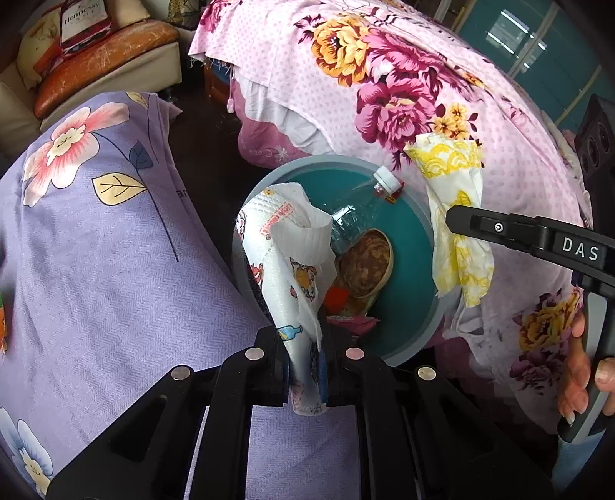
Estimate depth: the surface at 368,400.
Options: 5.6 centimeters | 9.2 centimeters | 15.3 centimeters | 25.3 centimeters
5.6 centimeters

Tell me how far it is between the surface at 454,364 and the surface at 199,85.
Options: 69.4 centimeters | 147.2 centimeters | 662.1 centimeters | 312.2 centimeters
147.2 centimeters

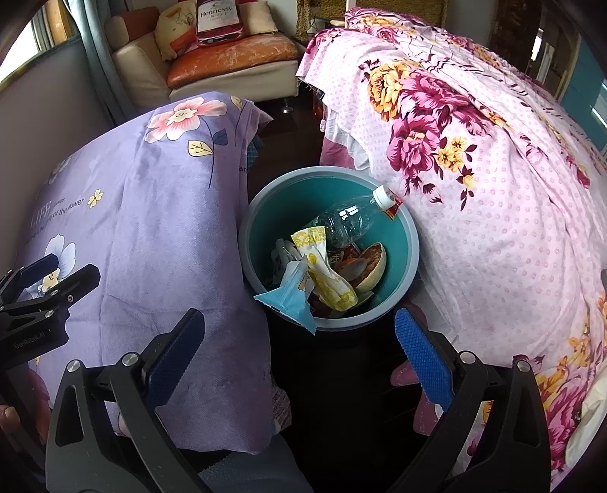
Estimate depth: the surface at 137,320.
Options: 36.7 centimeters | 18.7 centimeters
18.7 centimeters

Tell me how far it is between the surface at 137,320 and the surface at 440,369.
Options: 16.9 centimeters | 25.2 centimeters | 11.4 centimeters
25.2 centimeters

